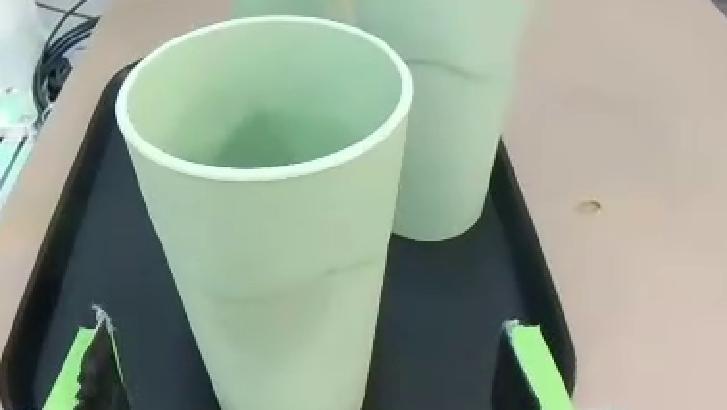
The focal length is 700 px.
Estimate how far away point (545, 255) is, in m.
0.36
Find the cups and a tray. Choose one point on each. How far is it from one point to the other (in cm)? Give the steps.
Cups: pixel (270, 228), depth ≈ 18.3 cm
Tray: pixel (64, 307), depth ≈ 33.7 cm
Gap across the image ≈ 12.7 cm
Depth gap = 33.7 - 18.3 = 15.4 cm
Total distance = √(gap across the image² + depth gap²) = √(12.7² + 15.4²) = 20.0 cm
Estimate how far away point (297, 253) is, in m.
0.19
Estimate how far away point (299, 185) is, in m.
0.17
